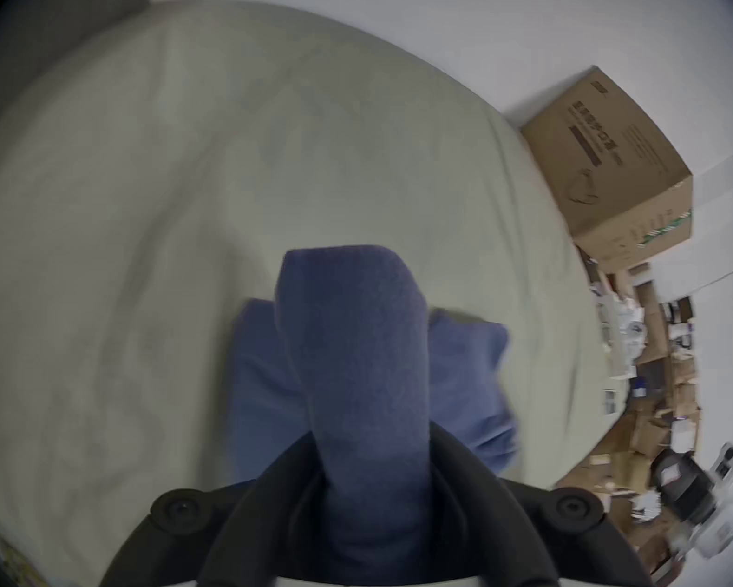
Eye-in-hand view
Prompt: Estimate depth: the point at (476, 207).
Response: Approximately 16.1 in.

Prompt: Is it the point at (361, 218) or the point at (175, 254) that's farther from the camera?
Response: The point at (361, 218).

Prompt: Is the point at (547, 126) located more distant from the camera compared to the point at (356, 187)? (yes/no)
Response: Yes.

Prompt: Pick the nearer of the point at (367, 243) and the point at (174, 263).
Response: The point at (174, 263).

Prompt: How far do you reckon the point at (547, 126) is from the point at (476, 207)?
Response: Approximately 33.6 in.

